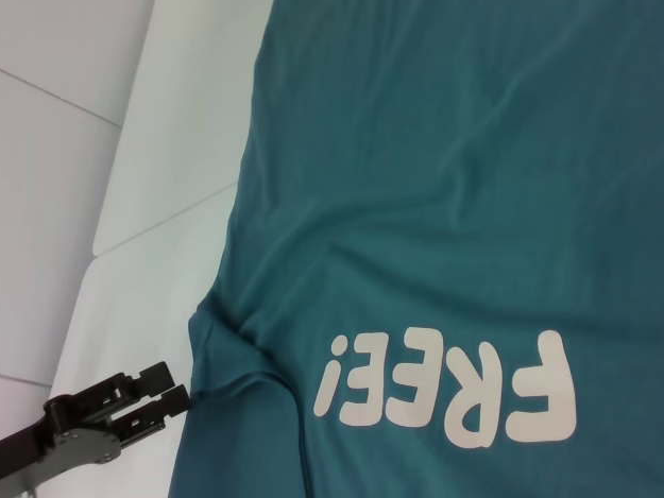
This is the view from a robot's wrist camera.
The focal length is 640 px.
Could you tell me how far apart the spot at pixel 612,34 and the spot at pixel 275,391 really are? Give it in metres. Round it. 0.29 metres.
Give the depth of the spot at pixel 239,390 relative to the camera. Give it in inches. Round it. 18 inches.
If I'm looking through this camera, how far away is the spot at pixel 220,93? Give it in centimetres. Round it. 69 centimetres.
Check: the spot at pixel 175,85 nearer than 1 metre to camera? Yes.
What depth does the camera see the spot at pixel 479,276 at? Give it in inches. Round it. 13 inches.
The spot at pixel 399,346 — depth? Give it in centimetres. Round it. 36 centimetres.
